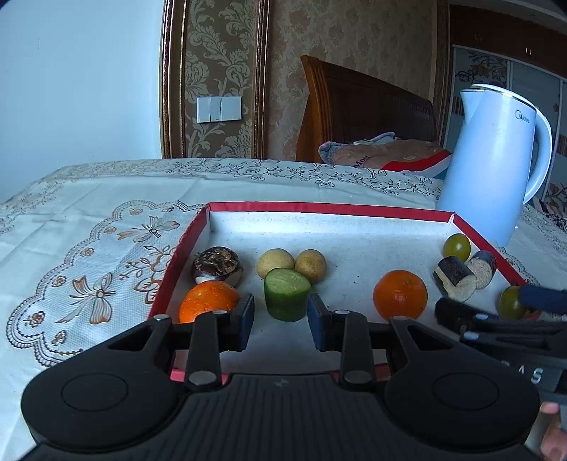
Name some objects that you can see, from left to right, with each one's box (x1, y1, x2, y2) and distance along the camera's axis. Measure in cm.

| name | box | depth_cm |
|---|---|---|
| white box with red rim | [149, 202, 526, 374] | 28.5 |
| orange fruit | [179, 281, 240, 323] | 15.8 |
| white wall switch | [197, 97, 211, 123] | 80.0 |
| white wall switch | [210, 96, 221, 122] | 82.5 |
| white wall switch | [220, 96, 242, 121] | 87.0 |
| green cucumber piece | [264, 268, 311, 322] | 17.9 |
| brown wooden headboard | [296, 55, 437, 163] | 116.9 |
| orange fruit | [373, 270, 428, 320] | 17.7 |
| green cherry tomato | [443, 233, 471, 262] | 24.7 |

